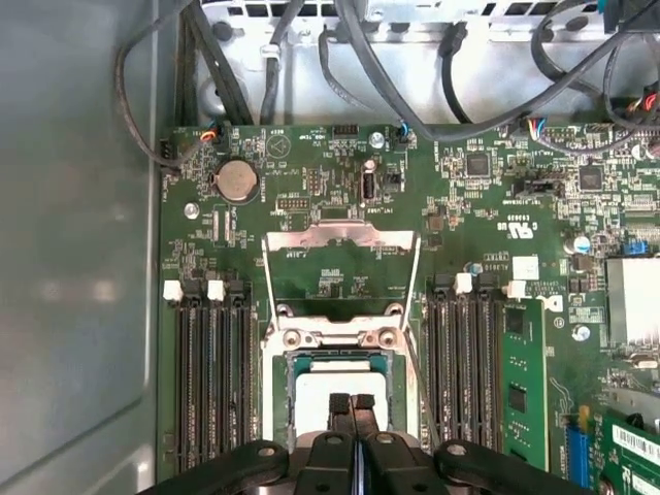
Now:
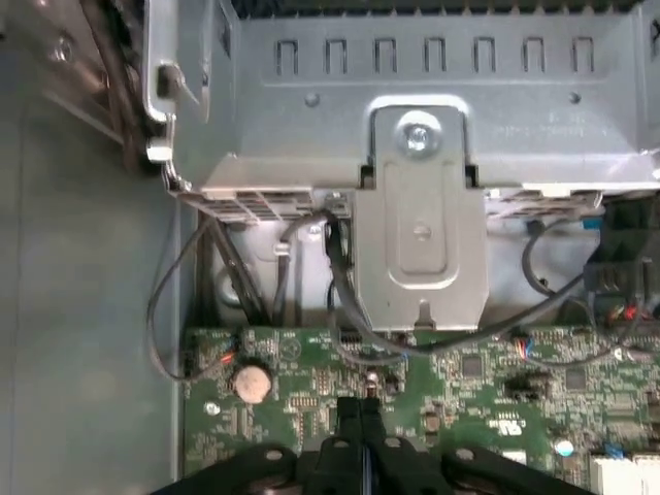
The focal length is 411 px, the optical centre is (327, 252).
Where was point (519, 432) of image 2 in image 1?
[530, 235]
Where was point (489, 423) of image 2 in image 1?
[497, 225]
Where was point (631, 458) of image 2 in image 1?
[652, 257]
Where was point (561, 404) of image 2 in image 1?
[575, 205]
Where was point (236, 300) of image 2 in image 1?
[220, 109]
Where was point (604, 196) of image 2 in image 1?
out of view
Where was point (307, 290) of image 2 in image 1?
[298, 98]
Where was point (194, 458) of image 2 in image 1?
[170, 267]
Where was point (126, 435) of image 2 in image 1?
[87, 167]
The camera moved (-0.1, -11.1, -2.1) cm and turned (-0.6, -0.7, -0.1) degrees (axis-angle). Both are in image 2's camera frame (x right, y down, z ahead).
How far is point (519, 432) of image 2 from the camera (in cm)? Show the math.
In image 1: (530, 235)
Lens distortion: small
Without the rotation = (530, 235) rotated by (0.6, 0.7, 0.1) degrees = (536, 231)
Disparity in y = 231 − 432 = -201 px
Pixels from centre = 231 − 252 = -21 px
Depth = (focal length × move down − pixels from centre × move ahead) / disparity = (411 × (-11.1) − (-21) × (-2.1)) / (-201) = (-4562.1 − 44.1) / (-201) = -4606.2 / (-201) = 22.9 cm
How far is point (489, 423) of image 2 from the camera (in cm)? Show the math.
In image 1: (497, 225)
Lens distortion: small
Without the rotation = (497, 225) rotated by (0.6, 0.7, 0.1) degrees = (503, 221)
Disparity in y = 221 − 423 = -202 px
Pixels from centre = 221 − 252 = -31 px
Depth = (focal length × move down − pixels from centre × move ahead) / disparity = (411 × (-11.1) − (-31) × (-2.1)) / (-202) = (-4562.1 − 65.1) / (-202) = -4627.2 / (-202) = 22.9 cm
